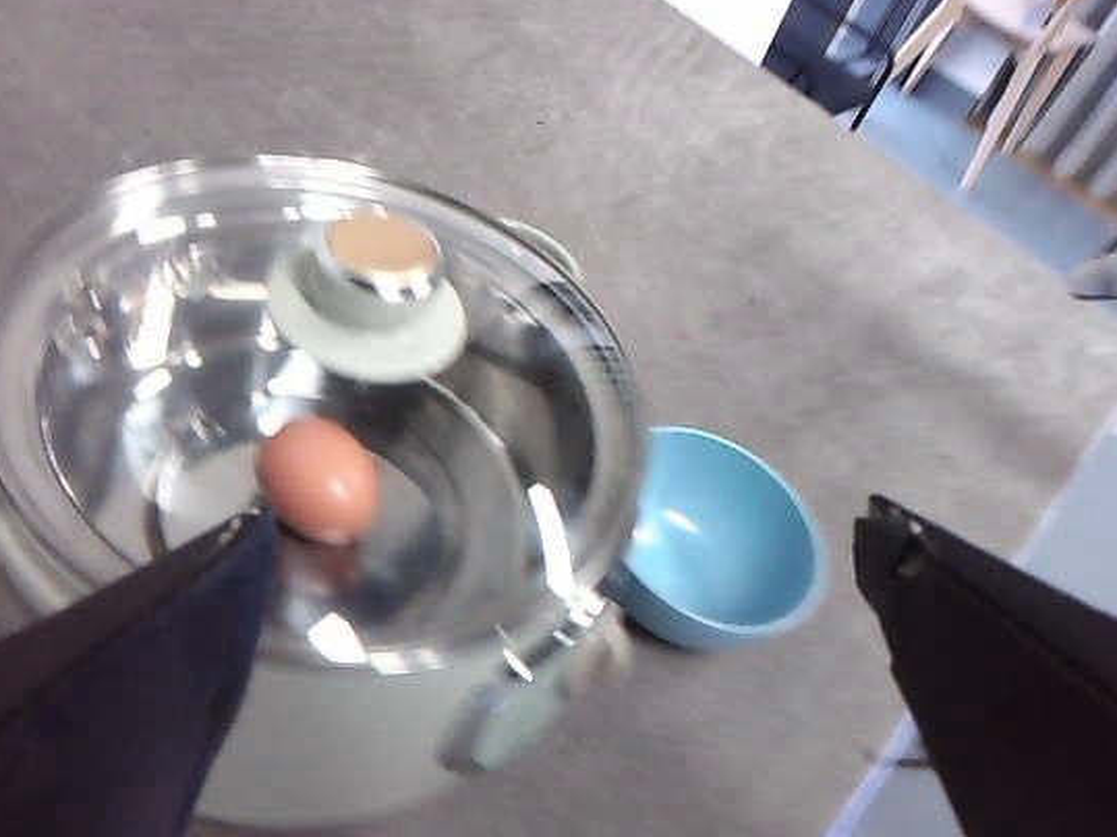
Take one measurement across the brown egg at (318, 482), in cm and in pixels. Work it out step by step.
Real span ≈ 5.7 cm
Endpoints: (270, 439), (370, 529)
Apparent span = √((370 - 270)² + (529 - 439)²) = 135 px
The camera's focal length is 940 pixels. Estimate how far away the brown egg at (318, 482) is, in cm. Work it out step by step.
Distance = focal length × real span / apparent span = 940 × 5.7 / 135 = 39.7 cm
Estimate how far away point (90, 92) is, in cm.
64.3
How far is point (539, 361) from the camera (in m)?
0.423
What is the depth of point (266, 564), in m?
0.124
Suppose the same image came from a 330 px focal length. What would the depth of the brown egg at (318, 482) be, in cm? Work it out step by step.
Distance = focal length × real span / apparent span = 330 × 5.7 / 135 = 13.9 cm
